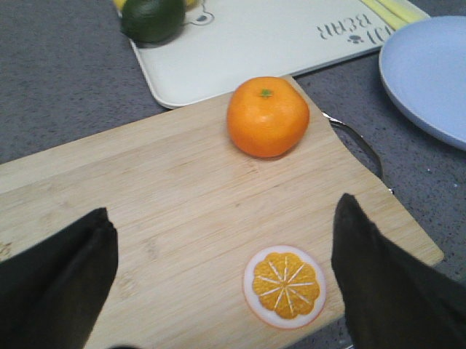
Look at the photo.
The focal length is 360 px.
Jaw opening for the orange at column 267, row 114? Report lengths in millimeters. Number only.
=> 71
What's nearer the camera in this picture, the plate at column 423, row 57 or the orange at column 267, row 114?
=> orange
